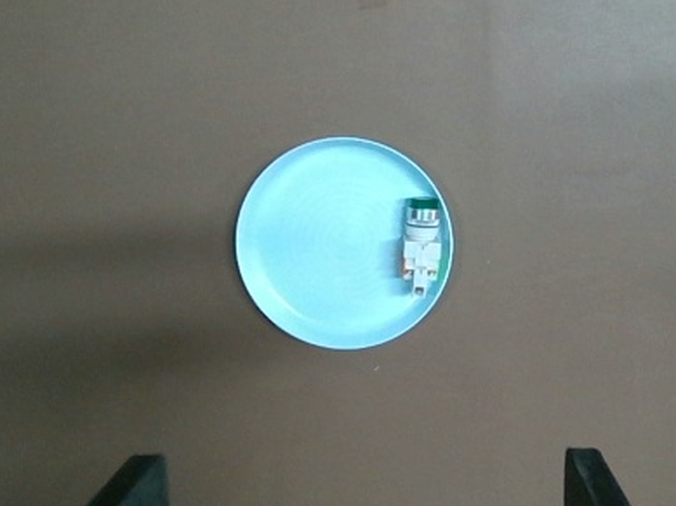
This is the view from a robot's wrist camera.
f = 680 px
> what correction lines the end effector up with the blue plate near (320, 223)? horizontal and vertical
left by 3 in; up by 1 in
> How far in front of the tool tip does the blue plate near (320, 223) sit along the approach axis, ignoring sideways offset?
approximately 17 in
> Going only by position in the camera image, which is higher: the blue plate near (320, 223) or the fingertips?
the blue plate near (320, 223)
